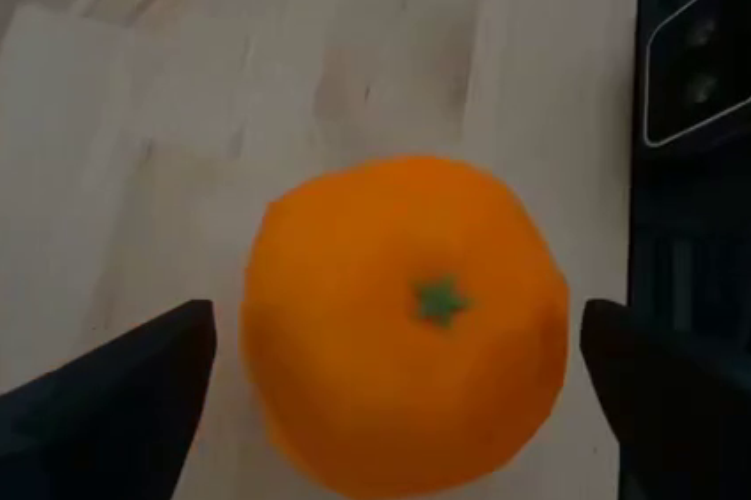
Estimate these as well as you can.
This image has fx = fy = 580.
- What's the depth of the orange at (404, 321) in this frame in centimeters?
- Its depth is about 10.8 cm.
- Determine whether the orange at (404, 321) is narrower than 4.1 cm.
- No
